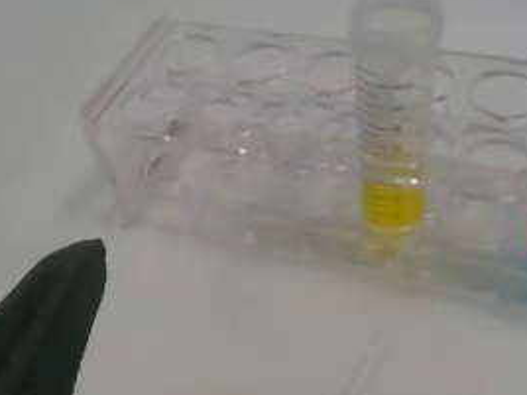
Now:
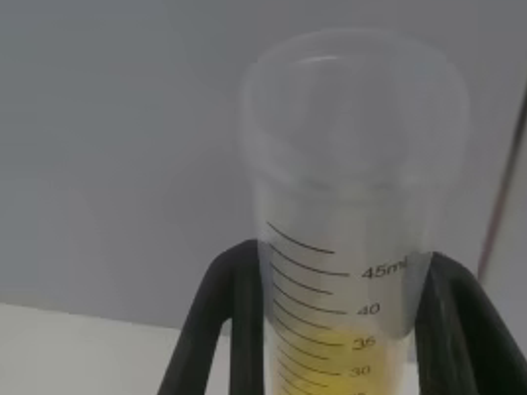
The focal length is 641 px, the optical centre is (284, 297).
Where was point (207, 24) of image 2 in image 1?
out of view
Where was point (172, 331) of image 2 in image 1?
out of view
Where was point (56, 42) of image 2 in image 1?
out of view
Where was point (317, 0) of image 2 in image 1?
out of view
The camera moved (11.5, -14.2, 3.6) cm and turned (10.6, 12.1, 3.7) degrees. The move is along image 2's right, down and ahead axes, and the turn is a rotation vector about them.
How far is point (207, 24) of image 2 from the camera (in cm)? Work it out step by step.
Same point in image 1: out of view, so can't triangulate
Depth by eye ≈ 28.6 cm
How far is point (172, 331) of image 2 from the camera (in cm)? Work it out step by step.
Same point in image 1: out of view, so can't triangulate
Depth by eye ≈ 43.0 cm
